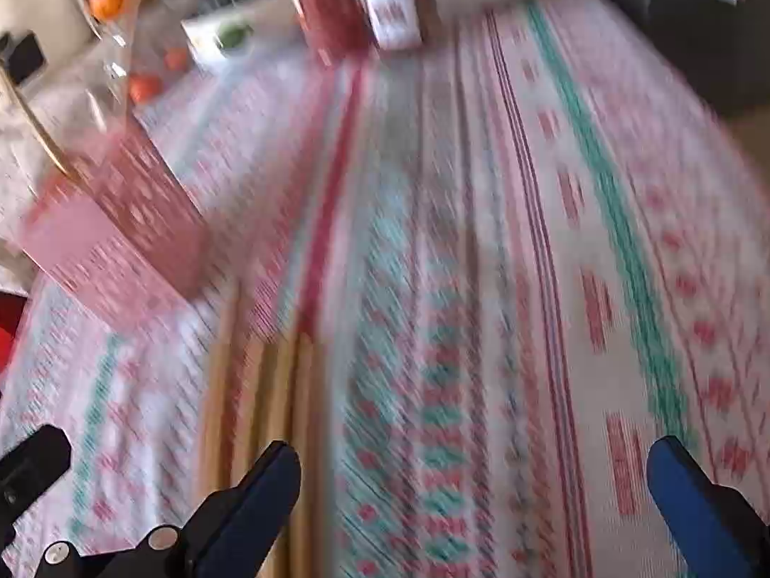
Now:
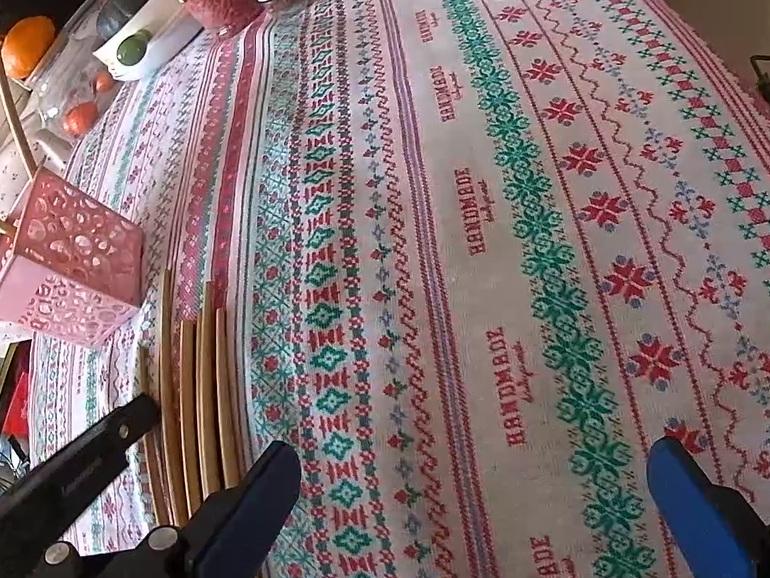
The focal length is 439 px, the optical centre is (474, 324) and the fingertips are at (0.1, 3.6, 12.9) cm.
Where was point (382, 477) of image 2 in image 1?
[498, 536]
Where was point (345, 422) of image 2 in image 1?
[455, 480]
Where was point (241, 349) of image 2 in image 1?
[332, 386]
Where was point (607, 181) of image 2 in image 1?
[705, 308]
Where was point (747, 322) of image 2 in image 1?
out of view
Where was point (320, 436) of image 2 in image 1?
[422, 490]
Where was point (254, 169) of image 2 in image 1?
[362, 207]
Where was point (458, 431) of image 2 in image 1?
[573, 501]
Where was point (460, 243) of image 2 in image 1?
[583, 337]
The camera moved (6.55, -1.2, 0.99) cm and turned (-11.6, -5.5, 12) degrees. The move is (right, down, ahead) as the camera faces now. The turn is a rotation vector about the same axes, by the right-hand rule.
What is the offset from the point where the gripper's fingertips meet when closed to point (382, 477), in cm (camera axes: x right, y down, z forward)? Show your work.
In image 1: (498, 536)
Lens distortion: significant, but it mostly cancels in the depth
Without the rotation = (498, 536) rotated by (11.6, 5.5, -12) degrees = (570, 424)
Parallax in x = 570 - 382 = 188 px
Pixels from centre = 570 - 474 = 96 px
Depth = (focal length × move right - pixels from centre × move ahead) / parallax = (439 × 6.55 - 96 × 0.99) / 188 = (2875.45 - 95.04) / 188 = 2780.41 / 188 = 14.8 cm
Right of the camera ≈ -3.3 cm
Down from the camera ≈ 5.5 cm
From the fingertips = (right, down, depth) - fingertips = (-3.3, 5.5, 14.8) - (0.1, 3.6, 12.9) = (-3.4, 1.9, 1.9) cm
Between the fingers? no
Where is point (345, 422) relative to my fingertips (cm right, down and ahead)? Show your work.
In image 1: (455, 480)
Lens distortion: small
Without the rotation = (455, 480) rotated by (11.6, 5.5, -12) degrees = (519, 383)
Parallax in x = 519 - 345 = 174 px
Pixels from centre = 519 - 474 = 45 px
Depth = (focal length × move right - pixels from centre × move ahead) / parallax = (439 × 6.55 - 45 × 0.99) / 174 = (2875.45 - 44.55) / 174 = 2830.9 / 174 = 16.3 cm
Right of the camera ≈ -5.0 cm
Down from the camera ≈ 3.8 cm
From the fingertips = (right, down, depth) - fingertips = (-5.0, 3.8, 16.3) - (0.1, 3.6, 12.9) = (-5.1, 0.2, 3.4) cm
Between the fingers? no
